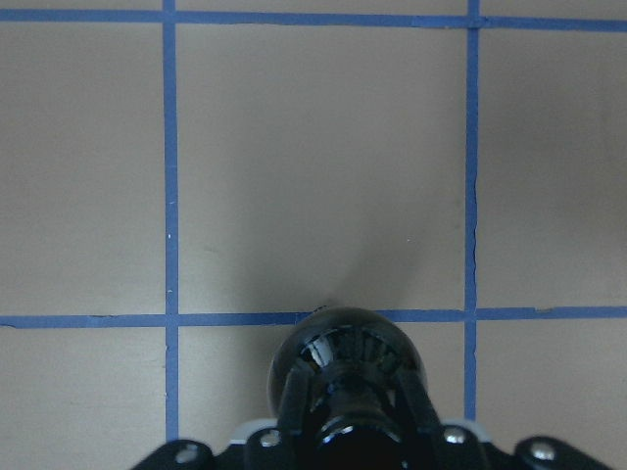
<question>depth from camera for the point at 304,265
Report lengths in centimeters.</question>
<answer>36.7 cm</answer>
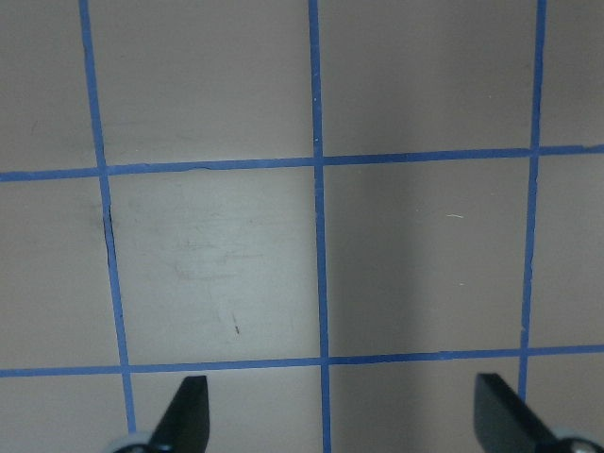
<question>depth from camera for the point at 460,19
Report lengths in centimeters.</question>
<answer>46.3 cm</answer>
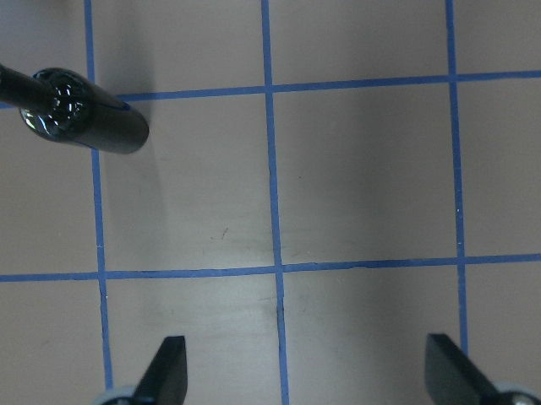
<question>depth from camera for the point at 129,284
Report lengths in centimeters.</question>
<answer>53.5 cm</answer>
